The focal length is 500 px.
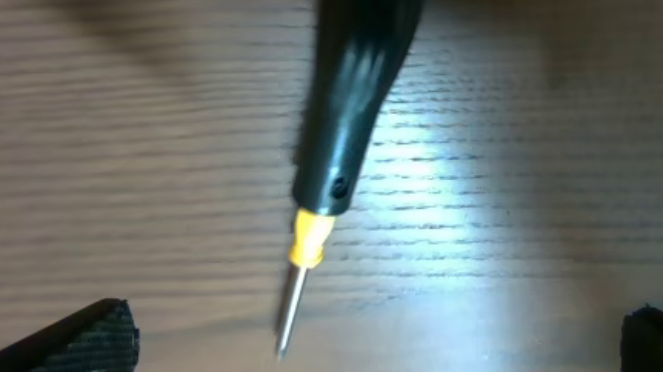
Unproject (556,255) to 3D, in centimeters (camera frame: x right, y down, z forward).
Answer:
(7.7, 2.4, 16.6)

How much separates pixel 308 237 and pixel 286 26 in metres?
0.060

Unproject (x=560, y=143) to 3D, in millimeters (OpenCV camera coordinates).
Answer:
(69, -13, 144)

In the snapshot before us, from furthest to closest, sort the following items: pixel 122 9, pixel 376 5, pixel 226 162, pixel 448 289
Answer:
pixel 448 289 → pixel 226 162 → pixel 122 9 → pixel 376 5

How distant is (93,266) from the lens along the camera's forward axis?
17.9 centimetres

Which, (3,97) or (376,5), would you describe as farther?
(3,97)

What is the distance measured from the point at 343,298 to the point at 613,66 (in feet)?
0.379

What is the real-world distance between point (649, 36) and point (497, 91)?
0.143 feet

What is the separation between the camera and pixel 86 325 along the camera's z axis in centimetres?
8.7

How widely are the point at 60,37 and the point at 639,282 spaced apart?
0.653ft

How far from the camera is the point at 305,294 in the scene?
0.181 m

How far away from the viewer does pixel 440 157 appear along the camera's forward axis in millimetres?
149

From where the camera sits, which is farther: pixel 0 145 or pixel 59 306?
pixel 59 306

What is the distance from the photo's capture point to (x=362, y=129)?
13.0 cm

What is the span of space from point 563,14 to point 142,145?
0.125 metres

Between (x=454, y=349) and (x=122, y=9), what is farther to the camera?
(x=454, y=349)

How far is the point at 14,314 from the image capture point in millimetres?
192

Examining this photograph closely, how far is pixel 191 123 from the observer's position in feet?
0.485

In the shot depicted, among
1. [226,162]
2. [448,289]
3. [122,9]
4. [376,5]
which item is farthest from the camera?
[448,289]

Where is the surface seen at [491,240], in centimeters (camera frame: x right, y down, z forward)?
(5.4, 1.8, 16.4)

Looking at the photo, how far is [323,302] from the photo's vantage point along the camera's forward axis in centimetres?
18.2

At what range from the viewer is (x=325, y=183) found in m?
0.136

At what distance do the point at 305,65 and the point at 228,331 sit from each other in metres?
0.107
